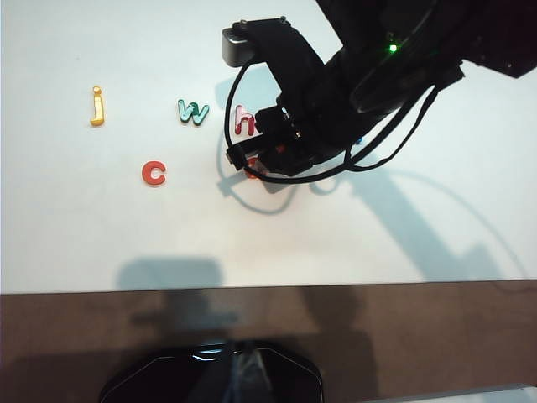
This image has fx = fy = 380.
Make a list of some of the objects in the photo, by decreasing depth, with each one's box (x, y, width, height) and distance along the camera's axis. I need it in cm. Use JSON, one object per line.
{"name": "teal letter w", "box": [178, 99, 32, 27], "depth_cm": 40.0}
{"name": "red plastic letter", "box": [142, 161, 23, 25], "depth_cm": 38.2}

